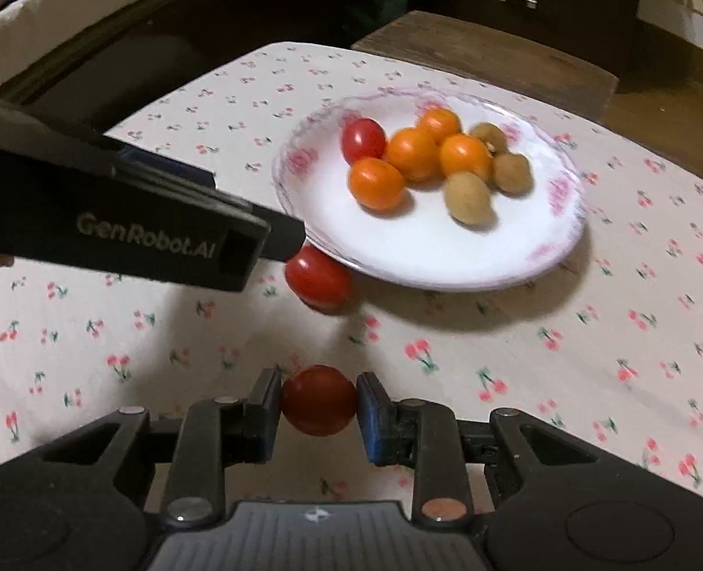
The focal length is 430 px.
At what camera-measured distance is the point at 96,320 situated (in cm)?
22.2

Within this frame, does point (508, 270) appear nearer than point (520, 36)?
Yes

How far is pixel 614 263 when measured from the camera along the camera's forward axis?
23.5 cm

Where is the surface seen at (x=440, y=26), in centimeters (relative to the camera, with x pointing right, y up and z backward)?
(11.5, 31.6, -45.6)

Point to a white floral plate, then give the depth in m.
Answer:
(504,261), 0.226 m

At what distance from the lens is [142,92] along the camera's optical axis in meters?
0.408

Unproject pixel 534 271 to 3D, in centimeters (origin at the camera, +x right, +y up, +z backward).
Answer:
(8.6, 0.6, -19.2)

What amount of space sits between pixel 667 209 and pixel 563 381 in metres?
0.181

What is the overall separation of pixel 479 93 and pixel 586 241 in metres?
0.174

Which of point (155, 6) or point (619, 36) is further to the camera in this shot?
point (619, 36)

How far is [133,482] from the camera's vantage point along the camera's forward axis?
6.7cm

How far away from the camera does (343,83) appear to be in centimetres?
37.5

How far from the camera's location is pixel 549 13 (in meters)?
0.761

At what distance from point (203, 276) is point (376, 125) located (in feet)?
0.648

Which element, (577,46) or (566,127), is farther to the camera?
(577,46)

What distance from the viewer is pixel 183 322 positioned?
22.2 centimetres

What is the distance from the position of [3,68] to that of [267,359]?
350mm

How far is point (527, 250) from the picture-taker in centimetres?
22.5
